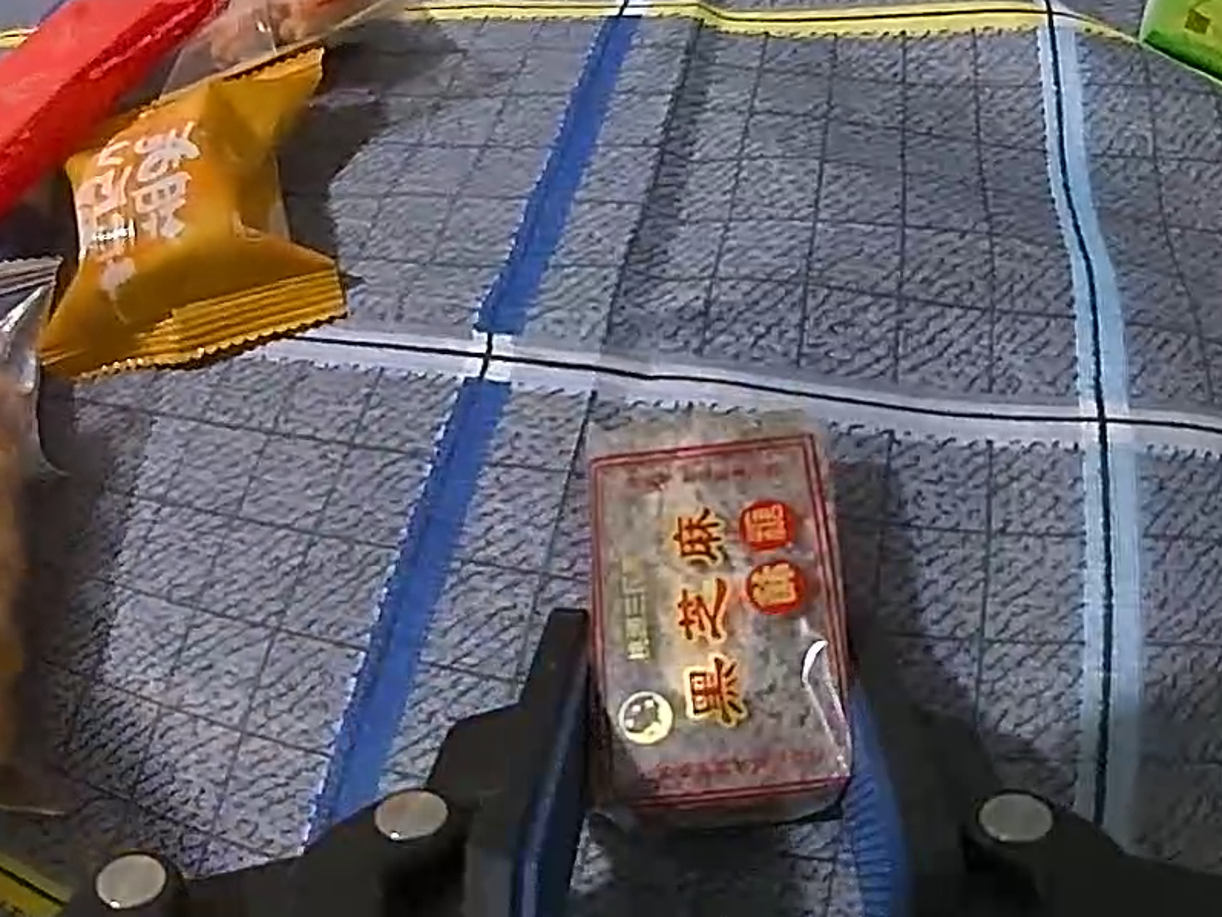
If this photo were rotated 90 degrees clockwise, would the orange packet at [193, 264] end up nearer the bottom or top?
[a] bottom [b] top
[b]
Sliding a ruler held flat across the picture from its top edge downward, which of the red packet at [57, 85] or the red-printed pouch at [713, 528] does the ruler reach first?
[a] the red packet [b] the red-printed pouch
[a]
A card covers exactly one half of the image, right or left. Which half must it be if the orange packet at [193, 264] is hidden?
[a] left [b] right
[a]
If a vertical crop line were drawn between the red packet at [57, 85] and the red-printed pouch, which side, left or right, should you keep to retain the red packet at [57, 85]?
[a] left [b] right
[a]
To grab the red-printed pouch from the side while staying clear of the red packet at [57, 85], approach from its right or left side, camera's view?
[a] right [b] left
[a]
